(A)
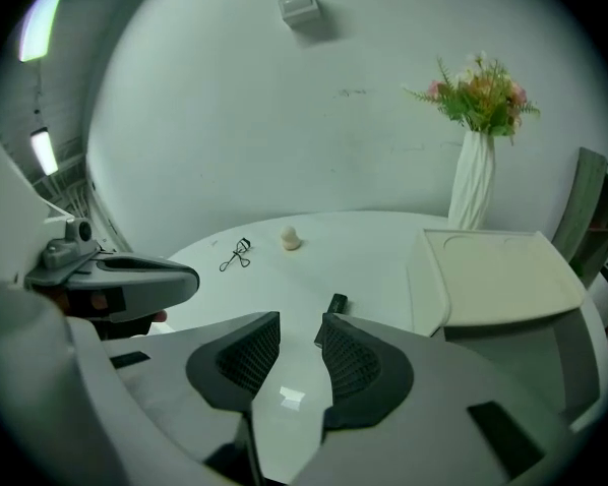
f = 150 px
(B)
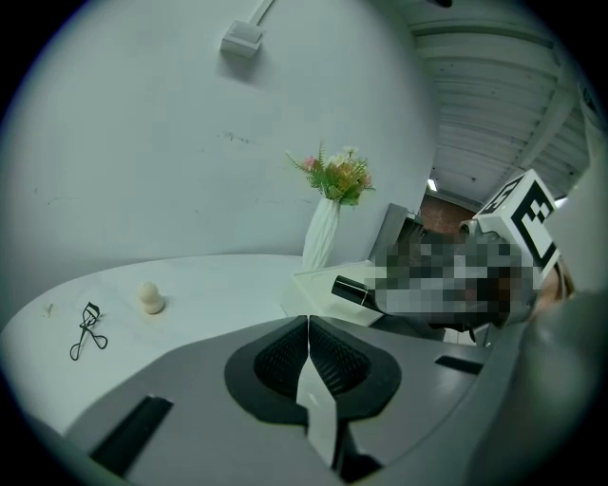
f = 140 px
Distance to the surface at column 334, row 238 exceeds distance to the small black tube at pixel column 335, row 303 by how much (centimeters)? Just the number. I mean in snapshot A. 14.4
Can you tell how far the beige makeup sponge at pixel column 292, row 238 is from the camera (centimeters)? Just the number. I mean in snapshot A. 33.2
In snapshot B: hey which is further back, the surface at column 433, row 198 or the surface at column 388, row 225 surface at column 433, row 198
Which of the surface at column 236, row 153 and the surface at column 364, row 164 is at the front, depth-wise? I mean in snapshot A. surface at column 364, row 164
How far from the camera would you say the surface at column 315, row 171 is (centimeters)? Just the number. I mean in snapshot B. 27.7
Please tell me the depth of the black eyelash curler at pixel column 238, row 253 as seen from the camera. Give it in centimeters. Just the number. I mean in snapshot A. 37.3
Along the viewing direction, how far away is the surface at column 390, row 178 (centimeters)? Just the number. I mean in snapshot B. 74.2
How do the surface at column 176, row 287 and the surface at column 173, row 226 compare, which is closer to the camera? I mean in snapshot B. surface at column 176, row 287
